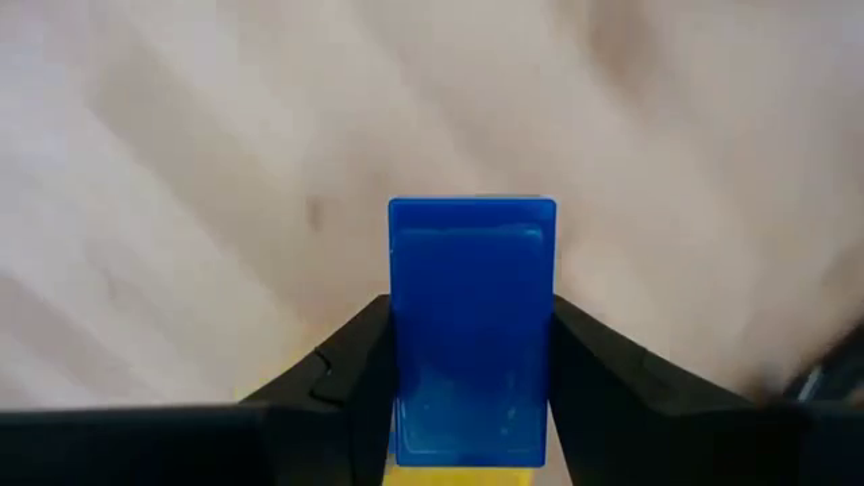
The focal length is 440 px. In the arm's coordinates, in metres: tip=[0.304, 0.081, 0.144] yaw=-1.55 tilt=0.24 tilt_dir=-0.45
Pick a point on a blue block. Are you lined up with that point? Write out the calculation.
Blue block: pixel (471, 324)
Where the gripper would land: (472, 313)
Gap right in the picture: about -0.004 m
Gap up in the picture: about 0.003 m
Picture right, in the arm's axes = (cos(yaw), sin(yaw)) = (cos(-1.55), sin(-1.55)) = (0.021, -1.000)
Picture up, in the arm's axes = (-sin(yaw), cos(yaw)) = (1.000, 0.021)
Move = gap right * picture right + gap up * picture up = -0.004 * (0.021, -1.000) + 0.003 * (1.000, 0.021) = (0.003, 0.004) m
Goal = tip + move = (0.304, 0.081) + (0.003, 0.004) = (0.307, 0.085) m
Distance to move = sqrt(0.003^2 + 0.004^2) = 0.005 m
Lined up (within 0.02 m)? 0.005 < 0.02, so yes
